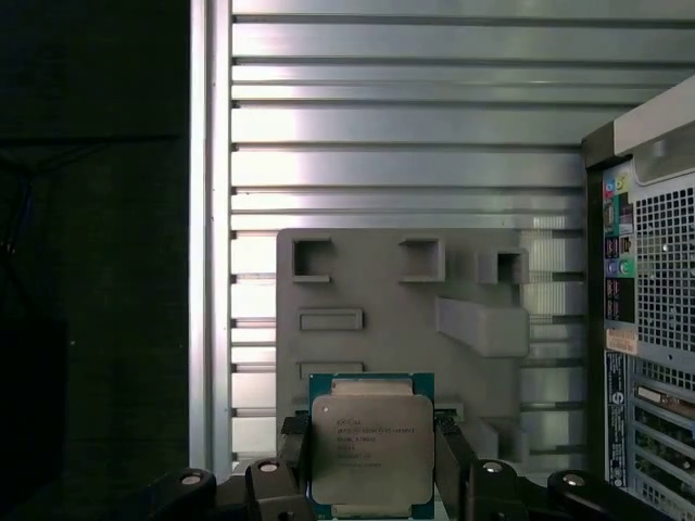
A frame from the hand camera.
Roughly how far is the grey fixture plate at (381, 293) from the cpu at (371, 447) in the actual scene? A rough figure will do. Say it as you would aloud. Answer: twenty-four centimetres
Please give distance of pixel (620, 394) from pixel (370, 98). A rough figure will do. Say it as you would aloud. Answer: thirty-five centimetres
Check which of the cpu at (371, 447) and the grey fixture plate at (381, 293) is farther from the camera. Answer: the grey fixture plate
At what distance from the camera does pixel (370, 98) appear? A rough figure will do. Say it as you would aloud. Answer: forty centimetres
